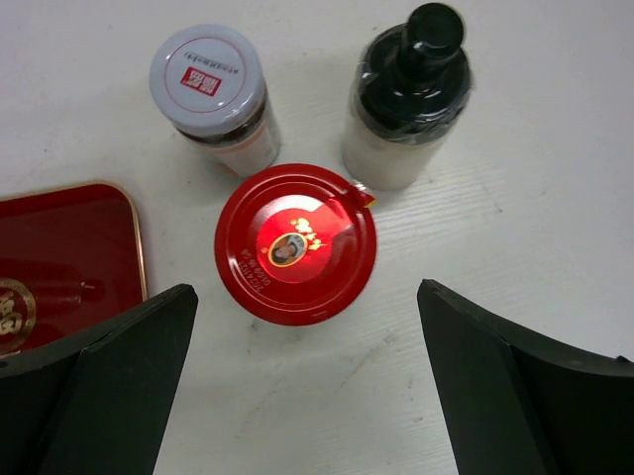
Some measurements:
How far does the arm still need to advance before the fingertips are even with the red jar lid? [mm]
20mm
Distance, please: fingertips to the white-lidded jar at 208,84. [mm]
131mm
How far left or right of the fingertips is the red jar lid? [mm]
left 4mm
